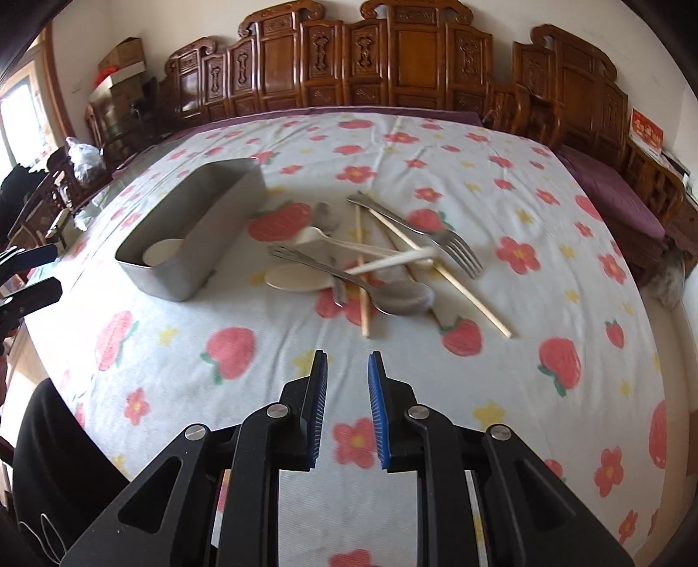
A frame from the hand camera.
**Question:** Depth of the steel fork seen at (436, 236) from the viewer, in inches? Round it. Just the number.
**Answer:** 10

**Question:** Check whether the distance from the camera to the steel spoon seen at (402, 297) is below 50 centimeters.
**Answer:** yes

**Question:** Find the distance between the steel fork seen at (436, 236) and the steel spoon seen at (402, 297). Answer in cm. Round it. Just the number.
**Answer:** 8

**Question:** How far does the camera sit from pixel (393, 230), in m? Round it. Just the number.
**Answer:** 0.27

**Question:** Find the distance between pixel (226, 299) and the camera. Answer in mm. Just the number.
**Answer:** 237

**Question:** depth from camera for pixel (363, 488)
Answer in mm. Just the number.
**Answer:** 136

